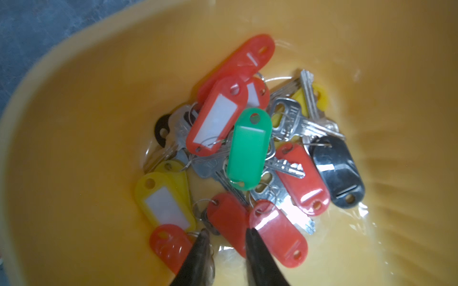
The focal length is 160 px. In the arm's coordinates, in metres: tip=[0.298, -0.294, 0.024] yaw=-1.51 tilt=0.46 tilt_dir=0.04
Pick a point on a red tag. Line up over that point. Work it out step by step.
Red tag: at (226, 215)
Going straight down, the gripper lands at: (227, 229)
Gap right in the image ≈ -0.001 m
Gap up in the image ≈ 0.007 m
Image right, in the arm's axes = (cos(yaw), sin(yaw)) = (cos(-1.51), sin(-1.51)) = (0.061, -0.998)
Image up, in the arm's axes = (-sin(yaw), cos(yaw)) = (0.998, 0.061)
Move = gap right × image right + gap up × image up = -0.001 × (0.061, -0.998) + 0.007 × (0.998, 0.061) = (0.007, 0.001) m
New position = tip + move = (0.298, -0.294) + (0.007, 0.001) = (0.305, -0.293) m
Distance to move = √(0.007² + 0.001²) = 0.007 m
Lined up before moving (within 0.02 m)? 0.007 < 0.02, so yes
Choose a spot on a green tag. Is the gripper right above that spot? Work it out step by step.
Green tag: at (247, 148)
Going straight down, the gripper lands at: (227, 229)
Gap right in the image ≈ 0.013 m
Gap up in the image ≈ 0.047 m
Image right, in the arm's axes = (cos(yaw), sin(yaw)) = (cos(-1.51), sin(-1.51)) = (0.061, -0.998)
Image up, in the arm's axes = (-sin(yaw), cos(yaw)) = (0.998, 0.061)
Move = gap right × image right + gap up × image up = 0.013 × (0.061, -0.998) + 0.047 × (0.998, 0.061) = (0.048, -0.010) m
New position = tip + move = (0.298, -0.294) + (0.048, -0.010) = (0.346, -0.304) m
Distance to move = √(0.048² + (-0.010)²) = 0.049 m
Lined up (within 0.02 m)? 0.049 ≥ 0.02, so no
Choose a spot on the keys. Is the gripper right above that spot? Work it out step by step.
Keys: at (287, 119)
Going straight down, the gripper lands at: (227, 229)
Gap right in the image ≈ 0.039 m
Gap up in the image ≈ 0.065 m
Image right, in the arm's axes = (cos(yaw), sin(yaw)) = (cos(-1.51), sin(-1.51)) = (0.061, -0.998)
Image up, in the arm's axes = (-sin(yaw), cos(yaw)) = (0.998, 0.061)
Move = gap right × image right + gap up × image up = 0.039 × (0.061, -0.998) + 0.065 × (0.998, 0.061) = (0.067, -0.035) m
New position = tip + move = (0.298, -0.294) + (0.067, -0.035) = (0.365, -0.329) m
Distance to move = √(0.067² + (-0.035)²) = 0.076 m
Lined up (within 0.02 m)? 0.076 ≥ 0.02, so no
